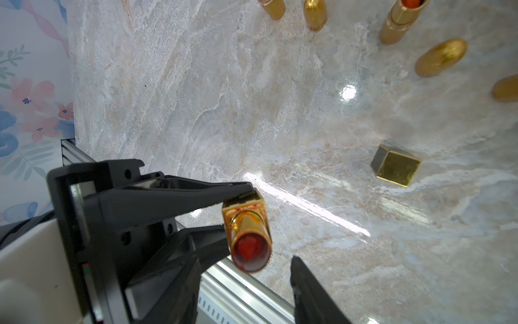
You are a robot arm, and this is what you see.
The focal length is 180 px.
Camera-to-lipstick tube @ x=402, y=17 range? [cm]
12
What's the planar correction from the current tool axis to the lipstick tube @ x=402, y=17? [cm]
right by 10 / up by 11
